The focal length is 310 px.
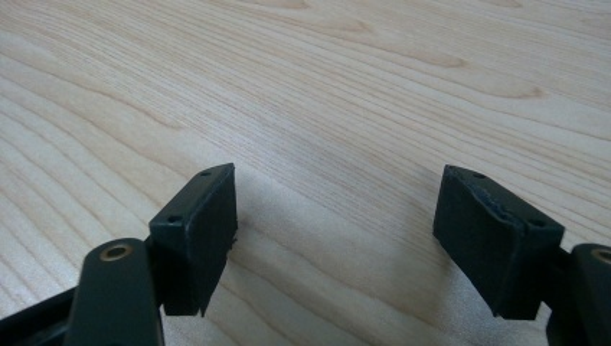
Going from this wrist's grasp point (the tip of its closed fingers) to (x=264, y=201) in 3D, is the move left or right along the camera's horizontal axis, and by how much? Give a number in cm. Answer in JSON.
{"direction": "left", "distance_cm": 2.3}

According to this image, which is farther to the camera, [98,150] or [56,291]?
[98,150]

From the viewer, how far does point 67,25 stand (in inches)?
6.24

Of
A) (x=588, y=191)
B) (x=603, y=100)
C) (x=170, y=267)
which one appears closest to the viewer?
(x=170, y=267)

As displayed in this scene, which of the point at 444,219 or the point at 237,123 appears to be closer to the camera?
the point at 444,219

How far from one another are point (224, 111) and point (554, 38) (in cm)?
16.0

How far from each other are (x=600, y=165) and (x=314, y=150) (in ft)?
0.349

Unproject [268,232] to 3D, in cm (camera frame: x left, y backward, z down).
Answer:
(1.2, -10.5, 2.0)

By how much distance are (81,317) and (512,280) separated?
7.7 cm

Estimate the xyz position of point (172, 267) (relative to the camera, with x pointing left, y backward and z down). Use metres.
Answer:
(0.028, -0.065, 0.020)

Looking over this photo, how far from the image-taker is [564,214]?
10.7cm

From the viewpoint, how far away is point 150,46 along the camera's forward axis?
0.492 ft

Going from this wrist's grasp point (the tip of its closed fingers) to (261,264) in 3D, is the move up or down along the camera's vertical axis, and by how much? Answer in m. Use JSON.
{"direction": "down", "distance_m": 0.023}

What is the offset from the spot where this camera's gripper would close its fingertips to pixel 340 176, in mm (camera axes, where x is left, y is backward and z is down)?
(-4, -3, -5)

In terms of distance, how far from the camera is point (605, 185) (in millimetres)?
112

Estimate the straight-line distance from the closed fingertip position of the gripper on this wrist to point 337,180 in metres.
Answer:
0.005

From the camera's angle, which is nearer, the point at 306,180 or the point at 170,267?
the point at 170,267

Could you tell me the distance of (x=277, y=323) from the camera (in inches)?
3.60

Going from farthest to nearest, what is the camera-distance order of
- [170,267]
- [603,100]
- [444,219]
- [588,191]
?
[603,100]
[588,191]
[444,219]
[170,267]

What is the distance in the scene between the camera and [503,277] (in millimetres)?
64

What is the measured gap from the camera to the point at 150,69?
0.467 feet

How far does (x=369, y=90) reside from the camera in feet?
0.444

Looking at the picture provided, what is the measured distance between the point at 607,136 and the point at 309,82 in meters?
0.121

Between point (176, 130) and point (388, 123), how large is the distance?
3.36 inches

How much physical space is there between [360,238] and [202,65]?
104 millimetres

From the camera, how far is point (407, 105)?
0.131 meters

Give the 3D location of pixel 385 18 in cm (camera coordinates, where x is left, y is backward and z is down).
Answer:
(-4.1, -15.9, -7.9)
